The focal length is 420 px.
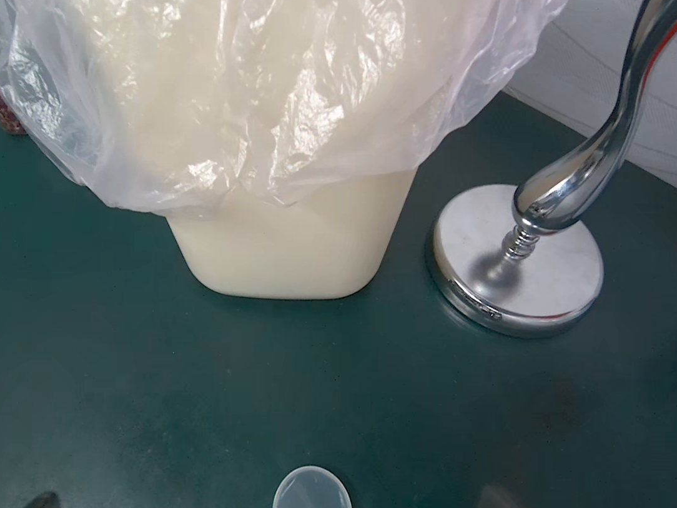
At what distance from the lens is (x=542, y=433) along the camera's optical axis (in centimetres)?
35.1

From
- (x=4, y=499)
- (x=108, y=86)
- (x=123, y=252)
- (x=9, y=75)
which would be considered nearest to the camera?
(x=108, y=86)

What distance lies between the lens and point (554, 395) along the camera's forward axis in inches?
14.57

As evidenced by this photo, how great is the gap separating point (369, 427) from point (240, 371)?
0.366 feet

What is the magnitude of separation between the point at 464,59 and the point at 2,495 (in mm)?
389

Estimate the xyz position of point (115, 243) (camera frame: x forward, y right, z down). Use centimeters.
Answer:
(39.9, -22.8, -1.1)

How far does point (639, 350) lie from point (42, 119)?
47.4 centimetres

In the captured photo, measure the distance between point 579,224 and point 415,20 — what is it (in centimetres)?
33.7

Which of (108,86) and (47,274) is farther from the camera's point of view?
(47,274)

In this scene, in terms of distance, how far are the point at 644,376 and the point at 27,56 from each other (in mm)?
485

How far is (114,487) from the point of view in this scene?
28.1cm

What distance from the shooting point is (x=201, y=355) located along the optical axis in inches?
13.66

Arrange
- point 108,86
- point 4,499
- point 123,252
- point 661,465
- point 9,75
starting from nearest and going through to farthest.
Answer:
1. point 108,86
2. point 9,75
3. point 4,499
4. point 661,465
5. point 123,252

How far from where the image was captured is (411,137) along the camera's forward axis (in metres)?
0.201

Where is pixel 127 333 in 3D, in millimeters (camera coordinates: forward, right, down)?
(348, -190, 66)

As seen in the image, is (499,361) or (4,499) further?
(499,361)

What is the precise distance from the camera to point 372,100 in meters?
0.182

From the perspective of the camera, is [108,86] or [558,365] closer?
[108,86]

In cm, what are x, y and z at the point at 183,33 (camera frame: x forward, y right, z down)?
(16.0, -6.1, -8.0)

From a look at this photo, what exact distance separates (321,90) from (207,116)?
0.163ft

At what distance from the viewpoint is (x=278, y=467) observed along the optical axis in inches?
12.08

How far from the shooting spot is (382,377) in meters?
0.358

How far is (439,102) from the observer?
19.6 centimetres
